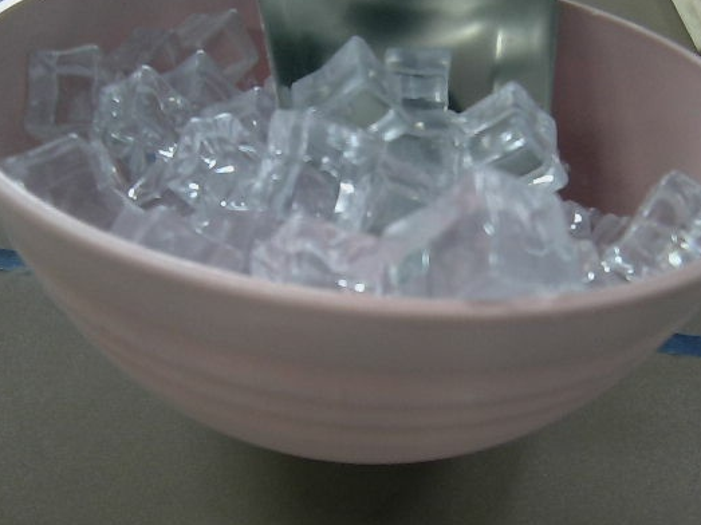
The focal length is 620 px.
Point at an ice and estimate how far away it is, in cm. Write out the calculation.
Position in the image: (51, 83)
Edges: (28, 89), (97, 94)
Size in pixels = √((97 - 28)² + (94 - 89)²) = 69 px
True size ≈ 1.8 cm
Depth = focal length × true size / size in pixels = 620 × 1.8 / 69 = 16.2 cm
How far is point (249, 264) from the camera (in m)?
0.149
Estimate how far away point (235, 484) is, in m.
0.197
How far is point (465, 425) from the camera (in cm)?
12.1
